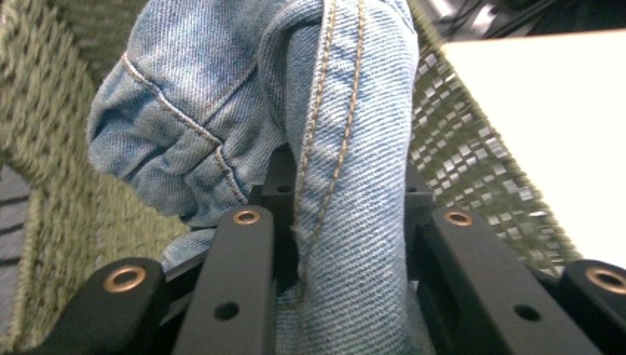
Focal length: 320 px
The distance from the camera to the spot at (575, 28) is 115.9 cm.
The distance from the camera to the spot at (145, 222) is 24.4 cm.
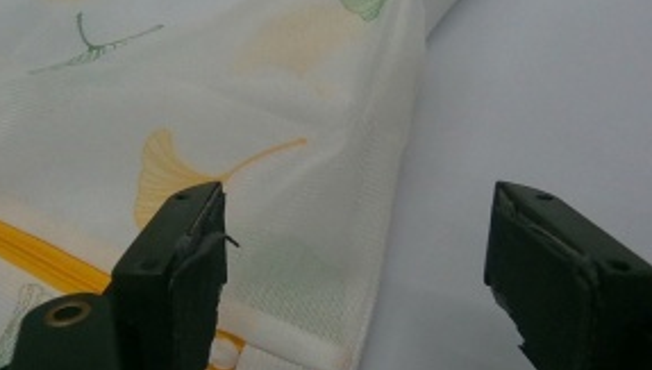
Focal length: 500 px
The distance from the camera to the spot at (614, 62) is 16.7 cm.
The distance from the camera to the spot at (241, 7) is 21.1 cm.
